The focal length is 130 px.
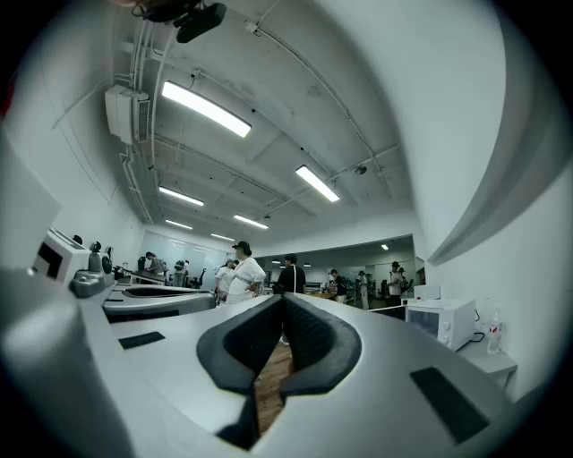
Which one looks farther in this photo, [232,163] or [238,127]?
[232,163]

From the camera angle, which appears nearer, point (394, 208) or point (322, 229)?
point (394, 208)

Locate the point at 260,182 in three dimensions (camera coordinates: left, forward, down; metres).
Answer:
(0.597, 3.261, -1.083)

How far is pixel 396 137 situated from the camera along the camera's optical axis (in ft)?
4.682

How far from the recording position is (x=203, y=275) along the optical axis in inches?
219.41

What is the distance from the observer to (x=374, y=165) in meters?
2.139

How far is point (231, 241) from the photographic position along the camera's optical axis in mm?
6697

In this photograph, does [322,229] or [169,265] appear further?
[169,265]

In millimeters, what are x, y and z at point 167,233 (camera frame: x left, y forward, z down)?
(5600, 5309, 321)

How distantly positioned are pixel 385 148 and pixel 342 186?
123.4 centimetres

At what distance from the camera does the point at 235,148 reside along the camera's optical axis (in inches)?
92.15

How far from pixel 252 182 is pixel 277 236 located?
2994 millimetres

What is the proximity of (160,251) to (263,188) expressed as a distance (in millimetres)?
5810

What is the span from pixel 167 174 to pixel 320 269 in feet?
21.899

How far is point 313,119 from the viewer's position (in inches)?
64.91

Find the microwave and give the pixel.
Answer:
[440,319]

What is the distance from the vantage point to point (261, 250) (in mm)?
6382

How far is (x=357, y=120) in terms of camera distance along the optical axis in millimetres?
1418
